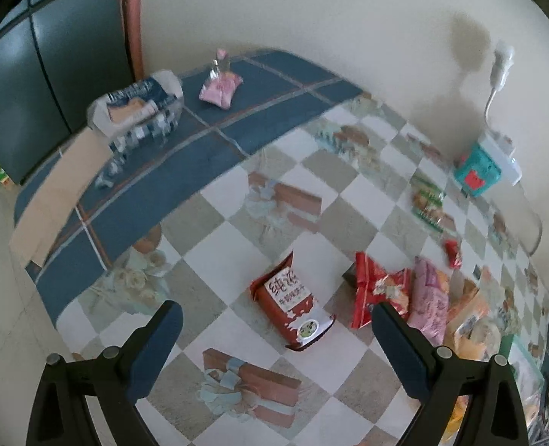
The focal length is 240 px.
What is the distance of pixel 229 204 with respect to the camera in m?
0.25

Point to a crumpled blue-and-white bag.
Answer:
[136,109]

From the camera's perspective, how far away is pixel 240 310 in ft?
0.66

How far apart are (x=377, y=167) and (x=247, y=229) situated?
0.729 ft

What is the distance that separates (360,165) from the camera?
1.045 feet

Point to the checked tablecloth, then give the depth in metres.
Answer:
[216,219], 0.242 metres

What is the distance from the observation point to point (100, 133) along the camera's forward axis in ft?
0.84

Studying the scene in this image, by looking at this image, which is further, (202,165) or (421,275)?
(202,165)

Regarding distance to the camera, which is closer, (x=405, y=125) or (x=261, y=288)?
(x=261, y=288)

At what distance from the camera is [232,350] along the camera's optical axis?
183mm

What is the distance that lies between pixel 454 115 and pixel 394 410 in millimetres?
526

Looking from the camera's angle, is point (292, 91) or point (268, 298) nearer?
point (268, 298)

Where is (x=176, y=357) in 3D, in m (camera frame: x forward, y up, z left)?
(0.171, -0.119, 0.089)

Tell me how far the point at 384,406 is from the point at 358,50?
2.073ft

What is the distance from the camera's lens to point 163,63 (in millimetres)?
873

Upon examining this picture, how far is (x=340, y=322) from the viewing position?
0.21 meters

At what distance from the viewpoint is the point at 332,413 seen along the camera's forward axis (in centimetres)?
16.2

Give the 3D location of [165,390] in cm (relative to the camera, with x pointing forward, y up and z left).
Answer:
(15.1, -14.7, 9.8)

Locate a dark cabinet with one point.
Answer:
(48, 71)

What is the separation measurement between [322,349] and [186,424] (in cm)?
14.9

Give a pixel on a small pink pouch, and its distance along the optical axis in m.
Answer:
(221, 90), 0.321 m
